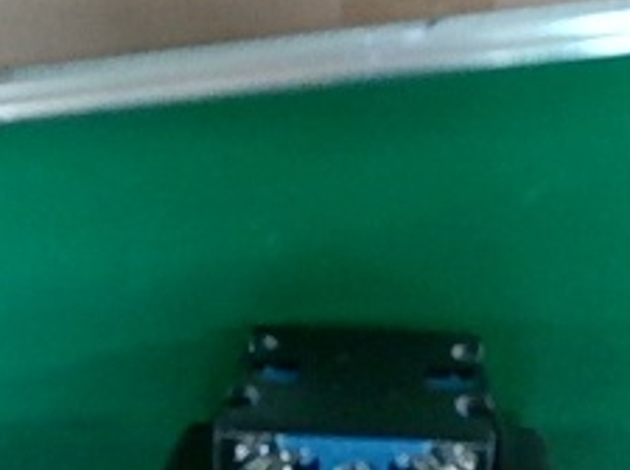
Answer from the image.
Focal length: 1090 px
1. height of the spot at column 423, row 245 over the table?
It's 0.0 cm up.
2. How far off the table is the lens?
It's 13.8 cm up.
